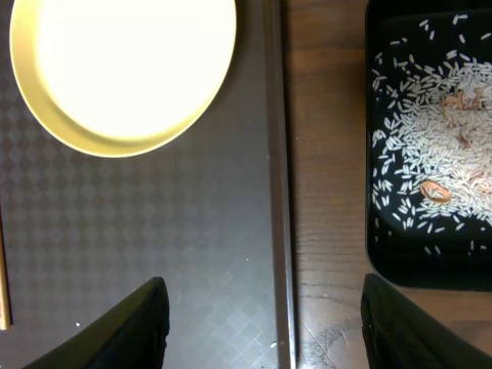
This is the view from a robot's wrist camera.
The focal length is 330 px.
tool-frame planar end effector move to the rice located at 488,122 (centimetres; positive means right and down): [14.8, -1.8]
the black tray located at 375,205 left/right from fingers (centimetres; use signs: + is right): 8.2
the brown tray located at 138,255 offset from gripper (L/R) (centimetres; count right as positive): -9.8
fingertips to the brown tray located at 138,255 along approach axis (centimetres): 14.8
forward gap from fingertips along the gripper's pointing direction to the rice located at 488,122 (centimetres): 14.0
the black tray located at 375,205 ahead of fingertips along the approach axis (centimetres): 13.5
